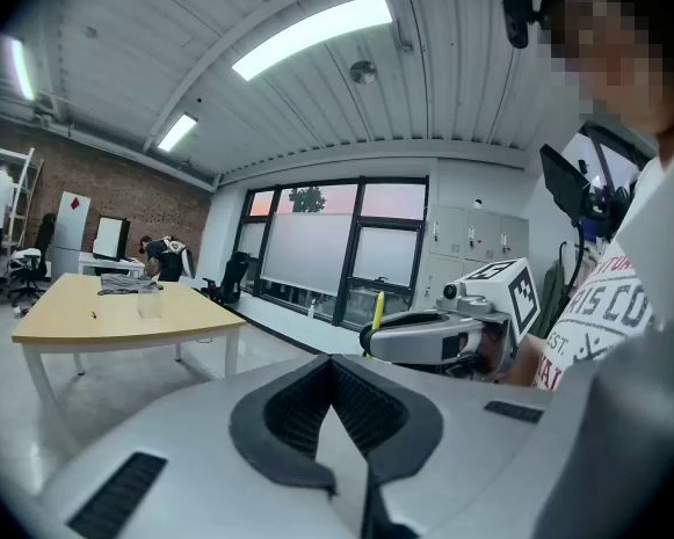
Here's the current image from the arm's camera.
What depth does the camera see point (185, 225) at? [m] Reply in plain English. Point (185, 225) is at a depth of 3.31 m.
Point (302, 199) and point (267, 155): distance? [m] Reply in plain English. The Euclidean distance from point (302, 199) to point (267, 155) measures 1.07 m.
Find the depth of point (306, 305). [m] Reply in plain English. The z-distance from the camera to point (306, 305) is 2.77 m.
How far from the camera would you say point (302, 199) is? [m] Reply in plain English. The camera depth at point (302, 199) is 2.99 m.
